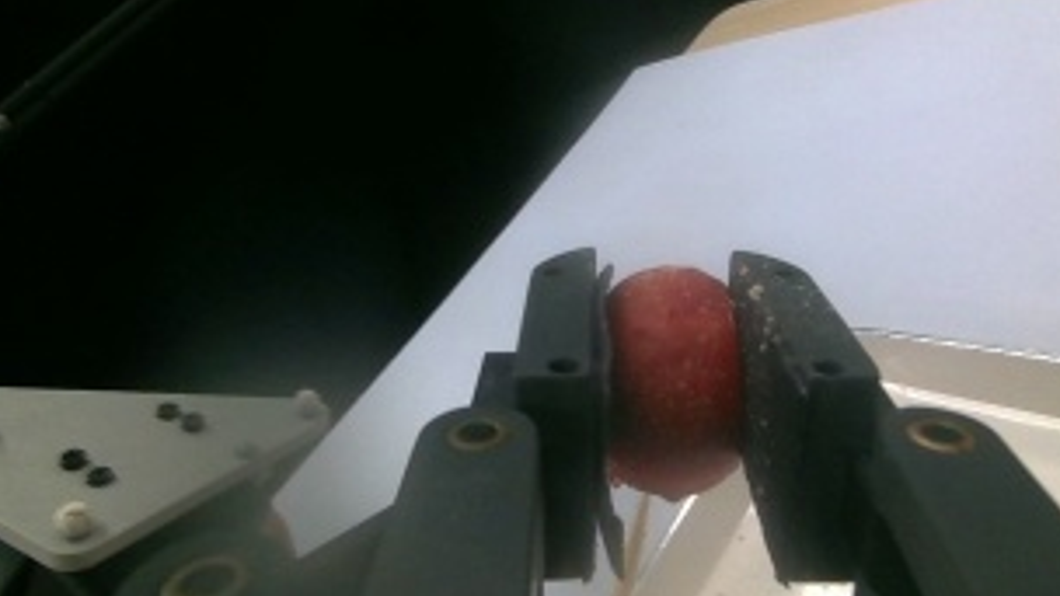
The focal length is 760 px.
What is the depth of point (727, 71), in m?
0.50
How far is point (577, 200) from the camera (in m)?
0.51
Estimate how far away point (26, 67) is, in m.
0.95
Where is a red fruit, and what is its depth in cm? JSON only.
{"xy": [671, 311], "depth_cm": 9.6}
